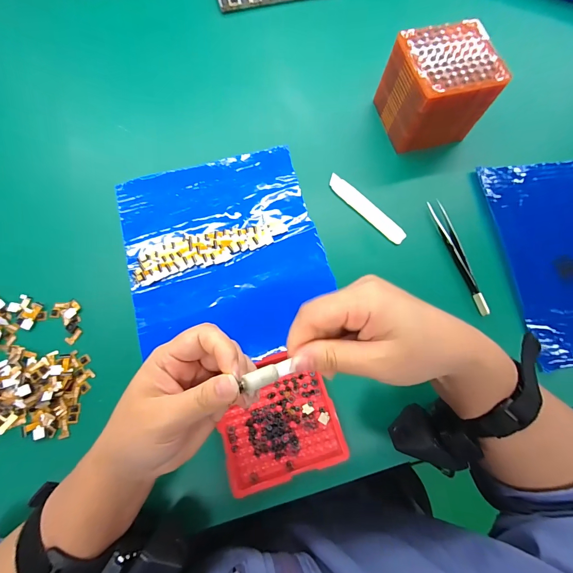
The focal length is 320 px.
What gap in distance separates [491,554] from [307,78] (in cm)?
50.5

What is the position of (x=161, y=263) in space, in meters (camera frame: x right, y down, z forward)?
(-0.126, -0.024, 0.320)

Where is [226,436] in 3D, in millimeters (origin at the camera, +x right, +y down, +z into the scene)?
(-51, 128, 272)

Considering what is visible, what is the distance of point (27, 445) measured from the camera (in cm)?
26.6

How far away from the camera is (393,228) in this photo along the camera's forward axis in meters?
0.338

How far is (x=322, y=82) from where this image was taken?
1.333 feet

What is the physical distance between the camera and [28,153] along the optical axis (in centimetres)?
37.5

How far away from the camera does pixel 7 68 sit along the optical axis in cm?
39.2

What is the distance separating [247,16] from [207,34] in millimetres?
58

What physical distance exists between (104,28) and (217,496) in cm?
57.0

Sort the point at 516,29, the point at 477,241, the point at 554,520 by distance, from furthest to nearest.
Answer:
the point at 516,29, the point at 477,241, the point at 554,520

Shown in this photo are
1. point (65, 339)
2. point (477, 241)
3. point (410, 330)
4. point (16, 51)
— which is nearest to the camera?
point (410, 330)

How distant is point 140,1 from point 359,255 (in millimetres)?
457

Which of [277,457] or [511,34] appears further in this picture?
[511,34]

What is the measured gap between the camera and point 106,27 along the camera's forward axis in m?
0.420

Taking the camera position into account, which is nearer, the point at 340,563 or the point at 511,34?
the point at 340,563

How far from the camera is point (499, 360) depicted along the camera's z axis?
0.205 meters

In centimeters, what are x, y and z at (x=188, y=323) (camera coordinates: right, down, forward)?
(-9.4, 3.5, 30.4)

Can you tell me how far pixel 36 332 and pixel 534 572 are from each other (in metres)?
0.423

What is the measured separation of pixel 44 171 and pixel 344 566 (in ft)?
1.613

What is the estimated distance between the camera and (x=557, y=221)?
0.343 m

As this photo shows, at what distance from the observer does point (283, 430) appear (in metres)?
0.274
